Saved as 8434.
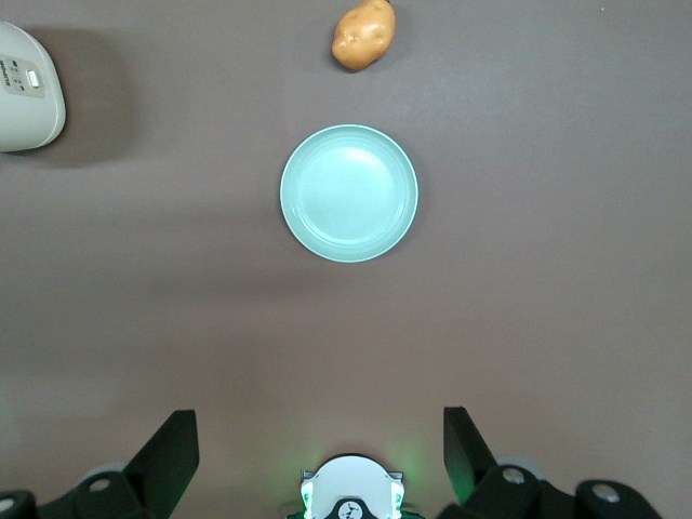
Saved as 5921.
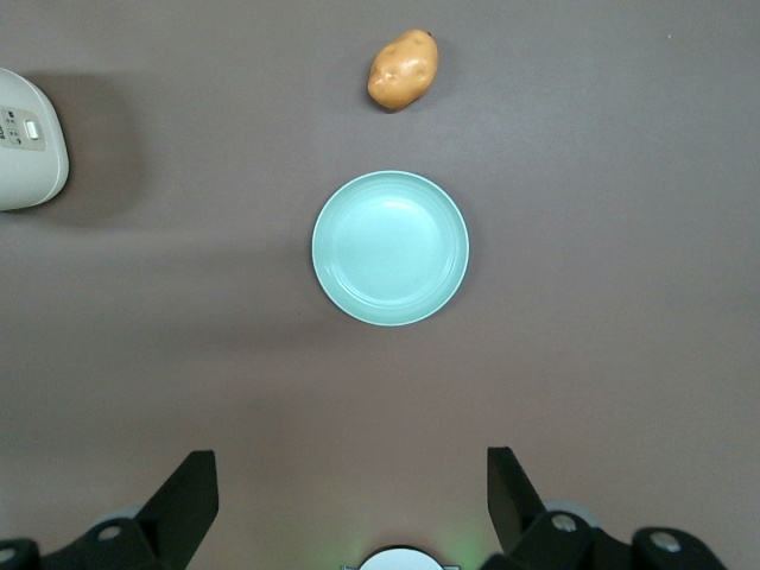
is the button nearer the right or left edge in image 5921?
left
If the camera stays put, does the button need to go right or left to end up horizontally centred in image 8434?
right
